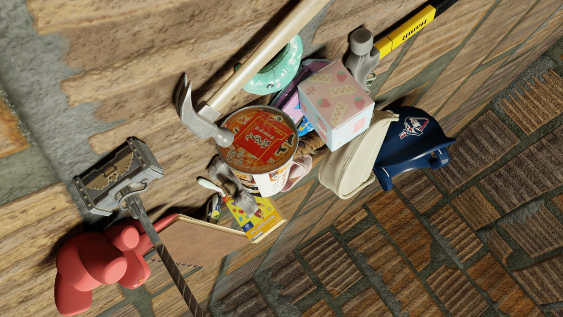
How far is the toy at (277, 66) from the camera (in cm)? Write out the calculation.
Edges: (245, 91), (300, 37)
Physical span: about 10.8 cm
Span in pixels = sqrt((300 - 245)^2 + (91 - 37)^2) = 77 px
Focal length: about 400 px
Depth = focal length * physical span / span in pixels = 400 * 10.8 / 77 = 56.1 cm
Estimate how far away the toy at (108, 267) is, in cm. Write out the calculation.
Edges: (54, 290), (153, 245)
Physical span: about 18.5 cm
Span in pixels = sqrt((153 - 54)^2 + (290 - 245)^2) = 109 px
Depth = focal length * physical span / span in pixels = 400 * 18.5 / 109 = 67.9 cm
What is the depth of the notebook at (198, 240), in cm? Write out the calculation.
Edges: (159, 229), (234, 250)
Physical span: about 17.2 cm
Span in pixels = sqrt((234 - 159)^2 + (250 - 229)^2) = 78 px
Depth = focal length * physical span / span in pixels = 400 * 17.2 / 78 = 88.2 cm
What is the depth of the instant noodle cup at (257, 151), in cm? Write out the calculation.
Edges: (257, 105), (257, 196)
Physical span: about 14.7 cm
Span in pixels = 196 - 105 = 91 px
Depth = focal length * physical span / span in pixels = 400 * 14.7 / 91 = 64.6 cm
